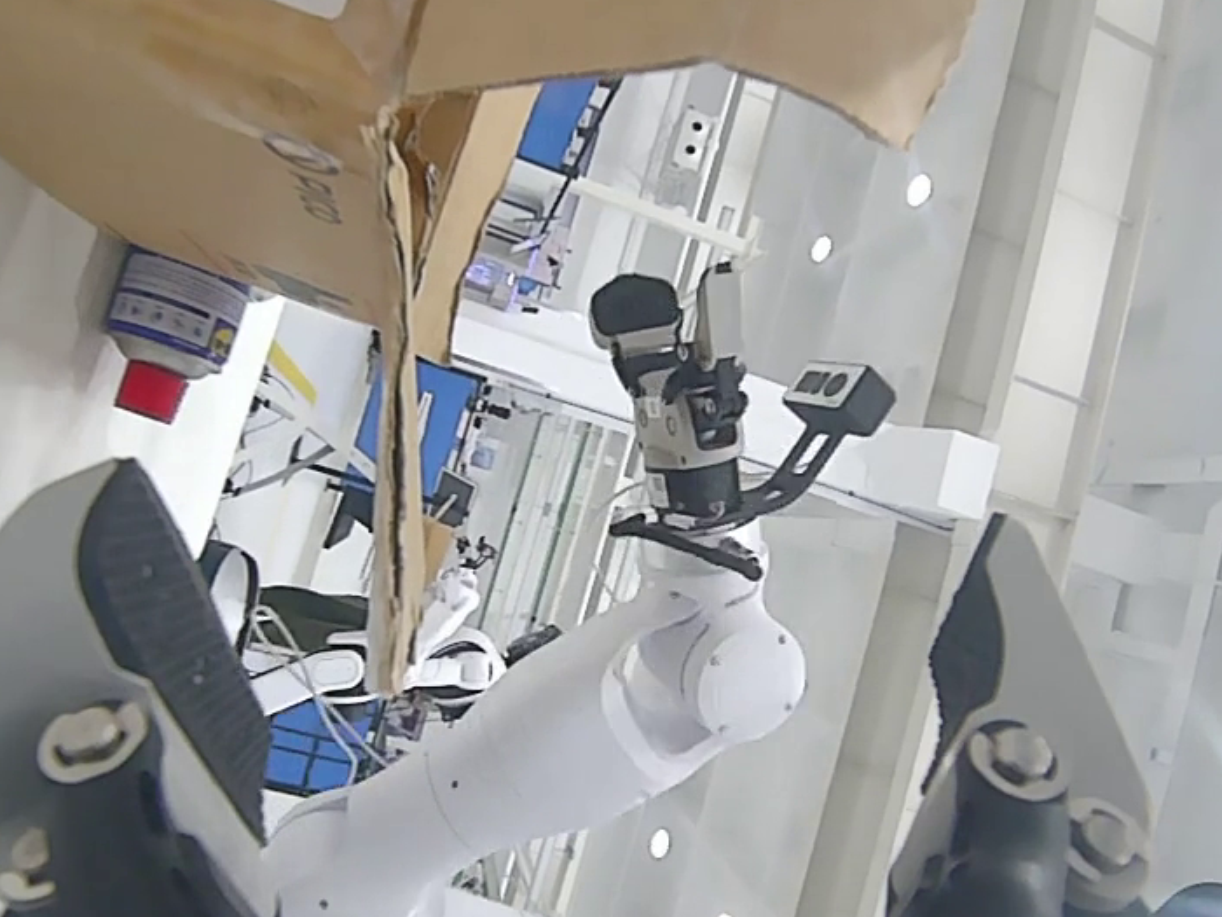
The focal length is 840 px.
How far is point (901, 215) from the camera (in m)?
6.09
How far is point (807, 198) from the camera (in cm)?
652.8
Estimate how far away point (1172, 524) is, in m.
4.94
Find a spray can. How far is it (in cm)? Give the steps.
Position in the image: (173, 320)
Opposite edges: (105, 318), (225, 361)
Size in the image = sqrt((225 - 105)^2 + (361 - 318)^2) = 127 px
Physical size: about 6.5 cm
Distance from the camera = focal length * physical size / size in the image = 840 * 6.5 / 127 = 43.0 cm
